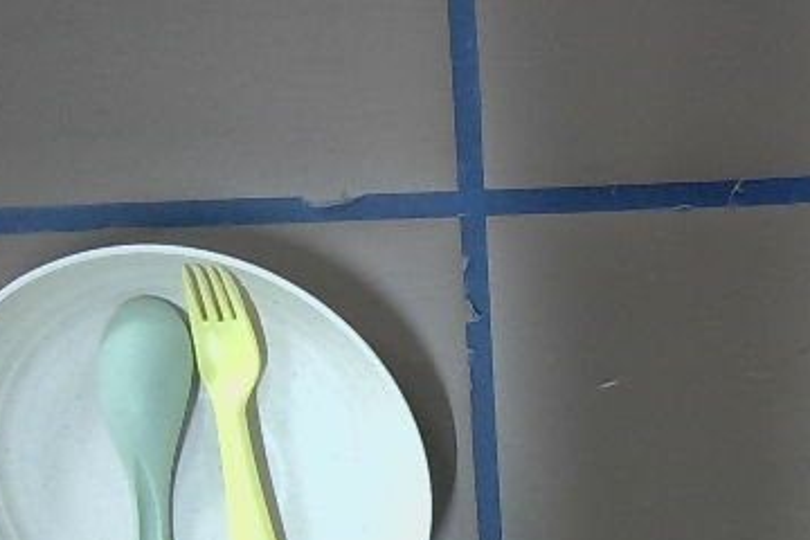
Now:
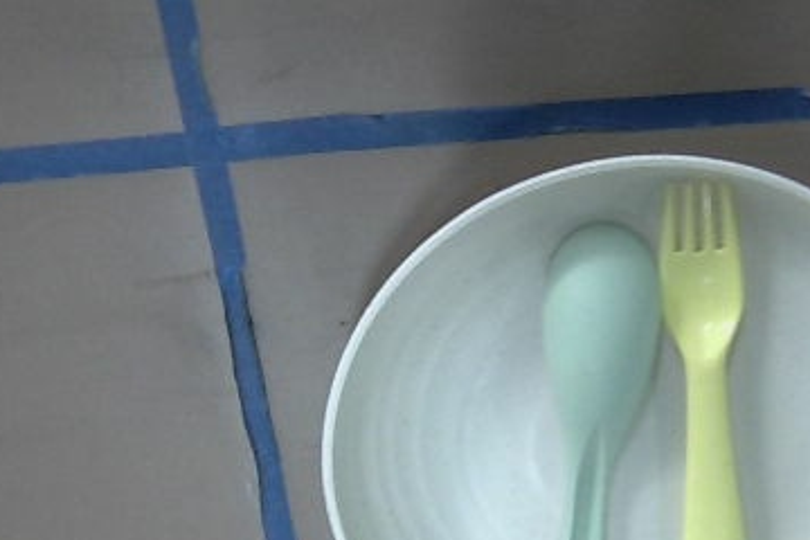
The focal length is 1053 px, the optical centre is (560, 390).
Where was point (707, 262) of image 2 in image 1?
[225, 329]
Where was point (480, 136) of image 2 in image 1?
[53, 227]
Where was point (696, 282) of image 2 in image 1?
[217, 345]
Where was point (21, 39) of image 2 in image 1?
out of view
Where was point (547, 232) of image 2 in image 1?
[104, 302]
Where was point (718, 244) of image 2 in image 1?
[232, 315]
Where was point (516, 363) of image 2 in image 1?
[97, 406]
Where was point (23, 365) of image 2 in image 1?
out of view
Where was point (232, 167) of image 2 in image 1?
out of view
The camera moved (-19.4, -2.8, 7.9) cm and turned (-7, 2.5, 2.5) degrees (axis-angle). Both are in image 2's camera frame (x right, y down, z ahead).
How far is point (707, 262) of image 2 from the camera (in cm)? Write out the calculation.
In image 1: (225, 329)
Lens distortion: small
Corrected for the turn = (225, 329) rotated by (7, -2.5, -2.5) degrees = (163, 213)
Disparity in x = 163 - 707 = -544 px
Pixels from centre = 163 - 560 = -397 px
Depth = (focal length * move right - pixels from centre * move ahead) / disparity = (1053 * (-19.4) - (-397) * 7.9) / (-544) = (-20428.2 - (-3136.3)) / (-544) = -17291.9 / (-544) = 31.8 cm
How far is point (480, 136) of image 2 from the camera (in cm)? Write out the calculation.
In image 1: (53, 227)
Lens distortion: small
Corrected for the turn = (53, 227) rotated by (7, -2.5, -2.5) degrees = (-29, 111)
Disparity in x = -29 - 480 = -509 px
Pixels from centre = -29 - 560 = -589 px
Depth = (focal length * move right - pixels from centre * move ahead) / disparity = (1053 * (-19.4) - (-589) * 7.9) / (-509) = (-20428.2 - (-4653.1)) / (-509) = -15775.1 / (-509) = 31.0 cm
